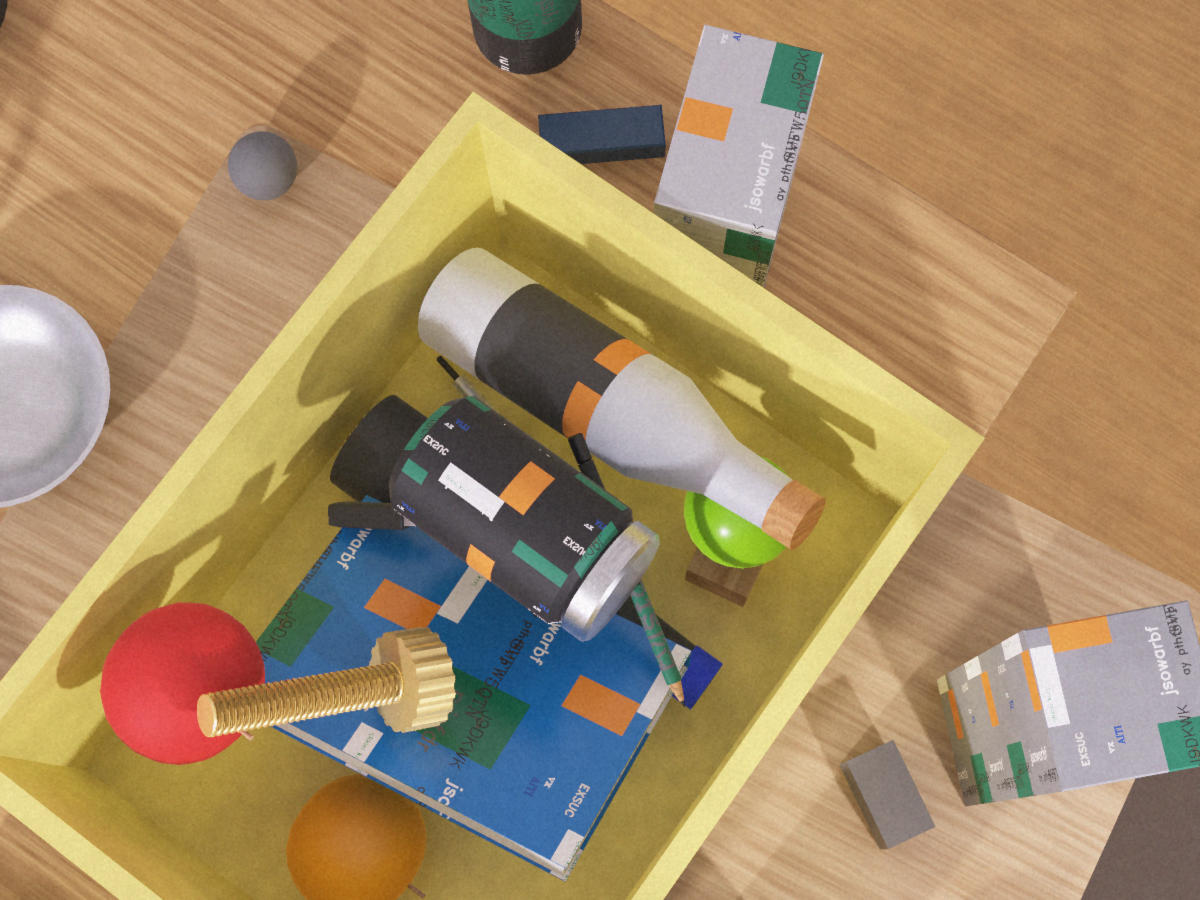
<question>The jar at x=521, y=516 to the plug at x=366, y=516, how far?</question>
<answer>12.8 cm</answer>
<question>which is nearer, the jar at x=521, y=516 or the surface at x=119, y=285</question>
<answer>the jar at x=521, y=516</answer>
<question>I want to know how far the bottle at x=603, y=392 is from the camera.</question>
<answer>85.8 cm</answer>
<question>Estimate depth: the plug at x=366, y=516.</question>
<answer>88.8 cm</answer>
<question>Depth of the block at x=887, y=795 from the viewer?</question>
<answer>90.3 cm</answer>
